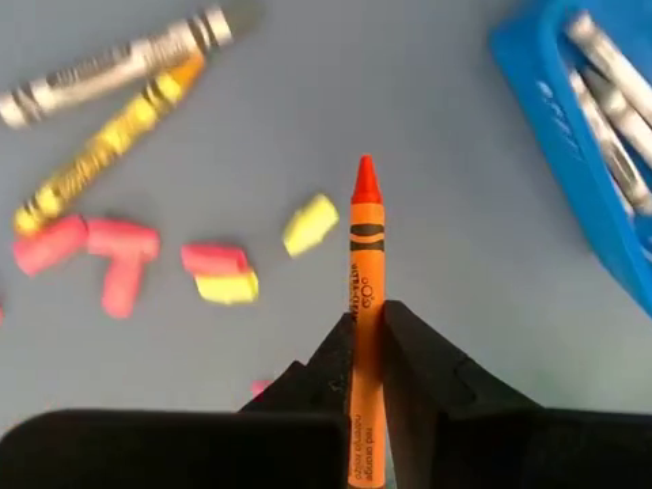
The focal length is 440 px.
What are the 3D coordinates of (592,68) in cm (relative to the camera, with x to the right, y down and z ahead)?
(10.0, -6.6, 16.5)

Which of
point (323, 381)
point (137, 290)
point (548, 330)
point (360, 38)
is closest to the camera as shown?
point (323, 381)

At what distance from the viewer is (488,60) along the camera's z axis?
16.7 centimetres

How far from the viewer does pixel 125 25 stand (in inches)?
5.70

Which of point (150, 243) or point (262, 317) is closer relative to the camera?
point (150, 243)

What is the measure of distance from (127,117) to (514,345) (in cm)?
21.2

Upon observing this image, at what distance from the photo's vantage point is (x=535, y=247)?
8.19 inches

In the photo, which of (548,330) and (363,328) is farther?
(548,330)

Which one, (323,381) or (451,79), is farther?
(451,79)

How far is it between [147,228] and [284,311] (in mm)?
70

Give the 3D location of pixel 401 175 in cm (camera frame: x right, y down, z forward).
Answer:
(3.1, -2.8, 18.2)

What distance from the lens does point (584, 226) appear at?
200 mm

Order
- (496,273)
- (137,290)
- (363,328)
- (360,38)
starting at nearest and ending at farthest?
1. (363,328)
2. (360,38)
3. (137,290)
4. (496,273)

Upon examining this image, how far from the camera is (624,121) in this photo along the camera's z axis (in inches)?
6.74

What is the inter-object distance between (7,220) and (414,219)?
16.4 cm

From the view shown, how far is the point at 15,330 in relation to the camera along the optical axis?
0.19m

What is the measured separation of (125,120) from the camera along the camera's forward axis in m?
0.15

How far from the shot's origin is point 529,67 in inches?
5.55

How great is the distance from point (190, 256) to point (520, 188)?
0.14 metres

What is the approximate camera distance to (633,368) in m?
0.26

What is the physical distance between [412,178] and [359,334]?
11.2cm

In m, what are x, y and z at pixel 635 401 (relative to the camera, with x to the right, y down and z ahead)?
(0.193, 0.098, 0.272)

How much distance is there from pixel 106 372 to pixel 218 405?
56 millimetres
